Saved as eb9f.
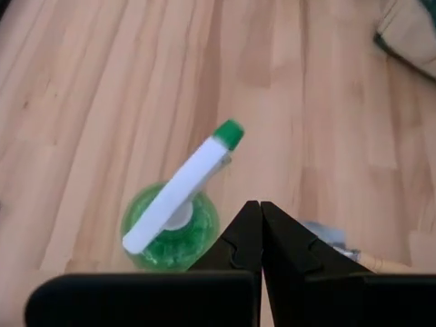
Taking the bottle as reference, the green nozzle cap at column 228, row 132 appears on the right side in the photo.
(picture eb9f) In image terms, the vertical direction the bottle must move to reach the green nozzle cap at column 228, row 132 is up.
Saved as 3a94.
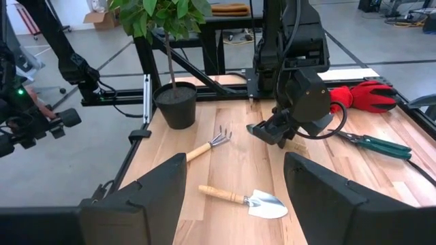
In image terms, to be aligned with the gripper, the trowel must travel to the left.
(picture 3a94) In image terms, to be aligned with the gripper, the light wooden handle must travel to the right.
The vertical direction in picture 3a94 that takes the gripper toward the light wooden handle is down.
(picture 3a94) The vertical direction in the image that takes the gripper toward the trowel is down.
